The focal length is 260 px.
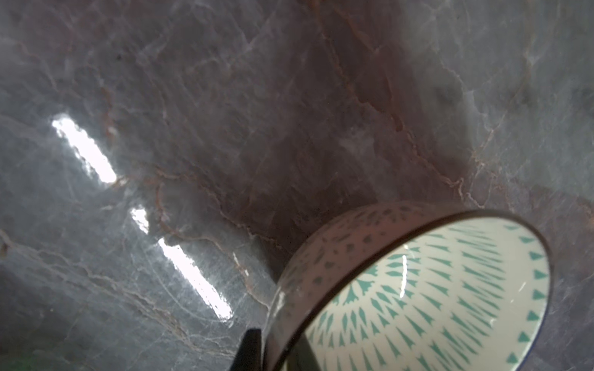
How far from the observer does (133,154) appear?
0.310 feet

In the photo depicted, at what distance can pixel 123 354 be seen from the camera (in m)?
0.118

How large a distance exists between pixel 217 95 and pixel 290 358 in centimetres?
9.0

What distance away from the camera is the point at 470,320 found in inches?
5.06

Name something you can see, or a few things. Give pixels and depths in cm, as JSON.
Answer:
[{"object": "bowl", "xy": [426, 304], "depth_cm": 14.0}]

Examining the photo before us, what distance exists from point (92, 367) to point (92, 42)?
136mm

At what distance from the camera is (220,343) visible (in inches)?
5.34

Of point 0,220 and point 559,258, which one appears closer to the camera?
point 0,220

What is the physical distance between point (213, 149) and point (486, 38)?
0.138 meters

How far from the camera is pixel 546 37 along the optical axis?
5.78 inches

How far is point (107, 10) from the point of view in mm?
80

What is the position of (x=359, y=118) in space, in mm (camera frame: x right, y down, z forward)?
(28, -29, 123)

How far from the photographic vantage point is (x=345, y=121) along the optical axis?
4.78 inches

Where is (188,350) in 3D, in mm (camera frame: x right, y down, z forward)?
(-58, 83, 130)

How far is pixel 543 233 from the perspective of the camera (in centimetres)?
20.4

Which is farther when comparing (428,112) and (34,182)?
(428,112)

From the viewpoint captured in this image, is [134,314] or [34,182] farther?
[134,314]
